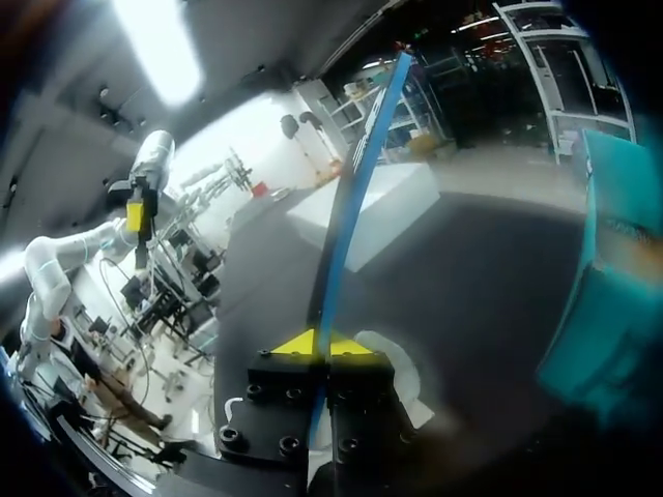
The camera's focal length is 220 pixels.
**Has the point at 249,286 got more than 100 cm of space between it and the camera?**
no

